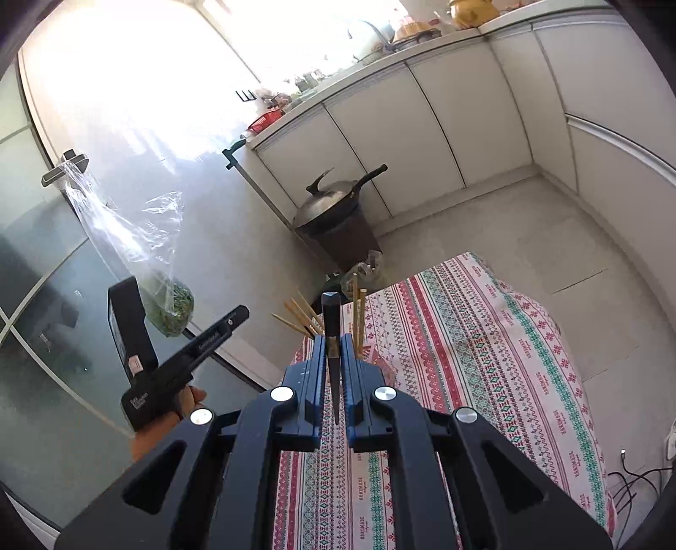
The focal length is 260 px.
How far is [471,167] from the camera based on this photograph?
1.01m

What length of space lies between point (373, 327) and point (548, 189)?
108.7cm

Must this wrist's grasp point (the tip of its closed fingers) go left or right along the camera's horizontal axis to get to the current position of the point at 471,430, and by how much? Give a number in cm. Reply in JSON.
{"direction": "right", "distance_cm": 3.7}

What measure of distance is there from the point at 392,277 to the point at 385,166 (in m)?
0.48

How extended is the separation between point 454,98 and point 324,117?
57.8 centimetres

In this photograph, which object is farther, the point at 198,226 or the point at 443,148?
the point at 443,148

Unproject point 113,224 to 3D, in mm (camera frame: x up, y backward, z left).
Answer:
(93, -317, 374)

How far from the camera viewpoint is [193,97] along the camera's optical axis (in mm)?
819

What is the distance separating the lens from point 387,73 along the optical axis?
80.6 centimetres

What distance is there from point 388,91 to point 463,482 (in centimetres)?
117.8

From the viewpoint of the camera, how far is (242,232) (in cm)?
90.9

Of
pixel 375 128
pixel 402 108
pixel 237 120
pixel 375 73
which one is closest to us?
pixel 375 73

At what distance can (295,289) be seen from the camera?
3.530ft

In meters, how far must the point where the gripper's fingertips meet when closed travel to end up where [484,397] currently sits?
0.33

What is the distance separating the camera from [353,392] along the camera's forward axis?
78 millimetres

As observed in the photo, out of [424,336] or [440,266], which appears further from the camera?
[440,266]

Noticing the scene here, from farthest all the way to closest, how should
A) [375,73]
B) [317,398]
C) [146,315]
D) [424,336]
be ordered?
[375,73] > [424,336] > [146,315] > [317,398]

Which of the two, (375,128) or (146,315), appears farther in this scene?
(375,128)

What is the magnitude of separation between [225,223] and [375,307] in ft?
1.95

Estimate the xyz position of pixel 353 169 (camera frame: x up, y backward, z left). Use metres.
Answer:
(0.507, -1.124, -0.092)

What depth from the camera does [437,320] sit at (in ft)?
1.56

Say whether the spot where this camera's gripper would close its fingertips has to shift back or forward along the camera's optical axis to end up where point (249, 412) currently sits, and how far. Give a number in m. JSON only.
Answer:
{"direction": "back", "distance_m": 0.062}

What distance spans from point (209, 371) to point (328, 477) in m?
0.34

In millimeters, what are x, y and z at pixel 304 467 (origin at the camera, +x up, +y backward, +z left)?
(-348, -390, 54)

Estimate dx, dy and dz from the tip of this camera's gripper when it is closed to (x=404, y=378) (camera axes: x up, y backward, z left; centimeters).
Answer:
(-14.2, -30.4, -12.6)

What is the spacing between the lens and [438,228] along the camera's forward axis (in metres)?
1.15

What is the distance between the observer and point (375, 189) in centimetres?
117.7
